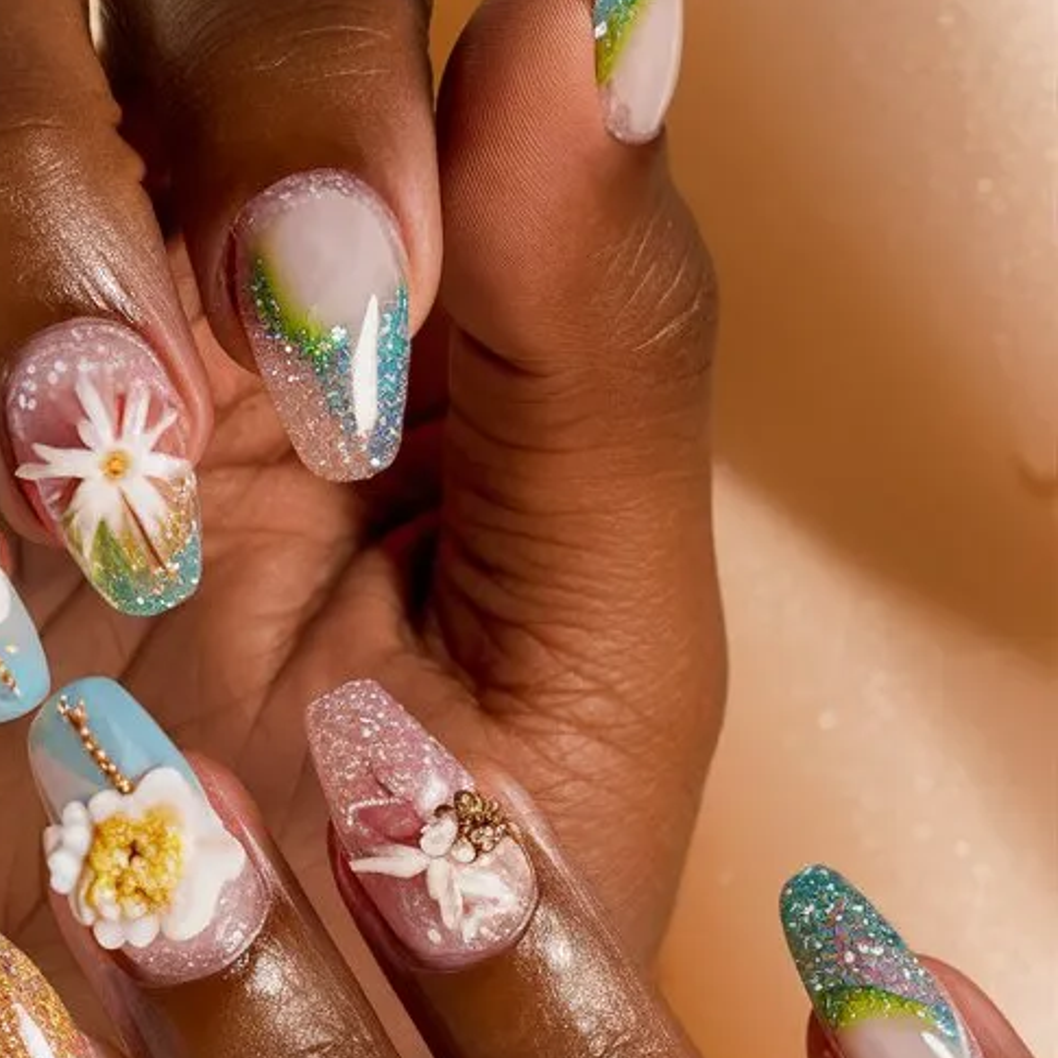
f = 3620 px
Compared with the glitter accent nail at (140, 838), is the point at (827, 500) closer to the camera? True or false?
false

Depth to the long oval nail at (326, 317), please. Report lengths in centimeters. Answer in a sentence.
In camera coordinates, the long oval nail at (326, 317) has a depth of 23.0 cm.

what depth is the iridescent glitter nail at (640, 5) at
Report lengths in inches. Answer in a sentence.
From the viewpoint of this photo, the iridescent glitter nail at (640, 5) is 9.5 in away.

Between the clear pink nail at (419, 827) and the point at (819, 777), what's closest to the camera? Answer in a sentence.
Of the clear pink nail at (419, 827) and the point at (819, 777), the camera is closer to the clear pink nail at (419, 827).

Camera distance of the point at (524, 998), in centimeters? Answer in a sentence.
In this image, the depth of the point at (524, 998) is roughly 23.9 cm.

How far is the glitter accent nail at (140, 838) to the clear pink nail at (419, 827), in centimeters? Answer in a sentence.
The straight-line distance between the glitter accent nail at (140, 838) and the clear pink nail at (419, 827) is 1.9 cm.

